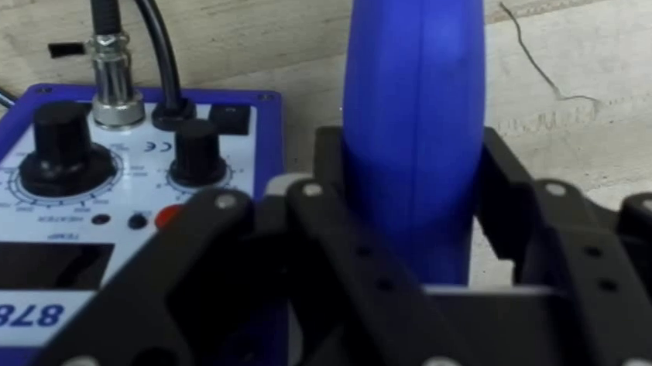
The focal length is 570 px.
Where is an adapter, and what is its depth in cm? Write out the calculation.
Location: (114, 84)
Edge pixels: (109, 35), (120, 128)
Span in the image = √((120 − 109)² + (128 − 35)²) = 94 px
Actual span ≈ 3.3 cm
Distance = focal length × actual span ÷ span in the image = 570 × 3.3 ÷ 94 = 20.0 cm
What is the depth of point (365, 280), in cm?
9.0
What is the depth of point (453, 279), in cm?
15.2
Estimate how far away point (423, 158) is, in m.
0.140
